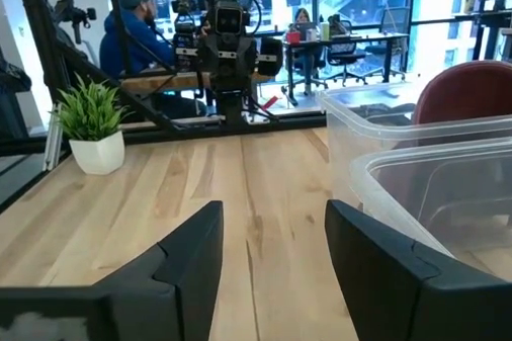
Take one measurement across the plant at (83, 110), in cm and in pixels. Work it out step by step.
True size ≈ 10.9 cm
Edges: (58, 102), (120, 122)
Size in the image = sqrt((120 - 58)^2 + (122 - 102)^2) = 65 px
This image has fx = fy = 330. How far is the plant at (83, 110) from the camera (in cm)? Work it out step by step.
Distance = focal length * true size / size in the image = 330 * 10.9 / 65 = 55.3 cm
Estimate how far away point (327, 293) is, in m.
0.310
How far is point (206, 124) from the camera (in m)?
0.781
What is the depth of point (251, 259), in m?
0.360
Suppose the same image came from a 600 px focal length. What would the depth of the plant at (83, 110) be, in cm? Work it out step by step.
Distance = focal length * true size / size in the image = 600 * 10.9 / 65 = 100.6 cm
